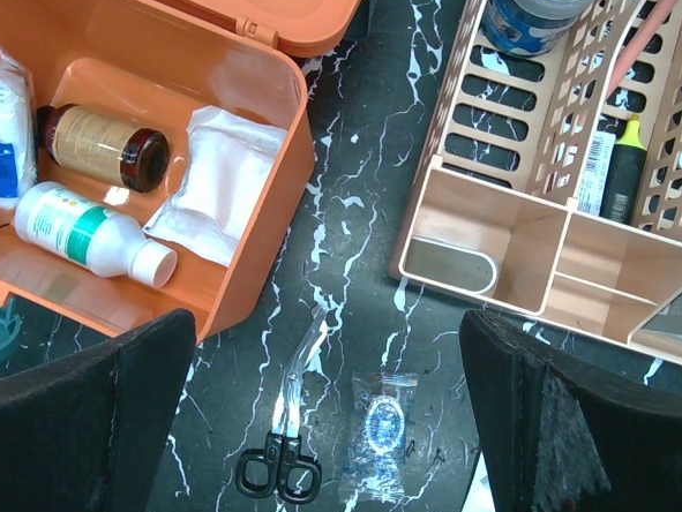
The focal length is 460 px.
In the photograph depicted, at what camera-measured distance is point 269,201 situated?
22.8 centimetres

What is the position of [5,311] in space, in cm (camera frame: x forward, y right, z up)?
(22.2, -16.4, -2.7)

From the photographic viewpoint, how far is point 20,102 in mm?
282

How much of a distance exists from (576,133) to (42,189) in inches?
13.53

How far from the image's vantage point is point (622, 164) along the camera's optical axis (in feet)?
1.043

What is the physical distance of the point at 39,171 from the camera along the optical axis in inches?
13.20

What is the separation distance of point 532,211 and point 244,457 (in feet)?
0.856

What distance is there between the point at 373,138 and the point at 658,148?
0.676 ft

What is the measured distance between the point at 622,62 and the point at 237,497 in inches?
16.85

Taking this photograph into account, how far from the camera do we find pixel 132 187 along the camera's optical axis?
310mm

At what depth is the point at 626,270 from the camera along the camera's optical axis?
312 millimetres

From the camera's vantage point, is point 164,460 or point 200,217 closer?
point 200,217

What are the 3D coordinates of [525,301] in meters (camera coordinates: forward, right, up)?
(0.270, 0.111, -0.028)

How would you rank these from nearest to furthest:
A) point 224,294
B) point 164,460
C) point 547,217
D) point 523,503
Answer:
point 523,503 → point 224,294 → point 547,217 → point 164,460

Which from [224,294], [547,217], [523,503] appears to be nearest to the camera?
[523,503]

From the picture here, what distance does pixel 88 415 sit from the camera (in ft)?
0.280

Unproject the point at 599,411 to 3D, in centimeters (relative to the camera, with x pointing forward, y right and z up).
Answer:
(6.9, 4.1, -2.4)

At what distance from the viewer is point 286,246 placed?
34.1 cm

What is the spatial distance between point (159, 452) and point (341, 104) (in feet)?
0.935

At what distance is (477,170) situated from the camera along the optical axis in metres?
0.337

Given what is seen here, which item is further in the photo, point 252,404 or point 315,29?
point 252,404

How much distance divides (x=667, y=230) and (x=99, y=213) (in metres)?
0.369

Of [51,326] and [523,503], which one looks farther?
[51,326]
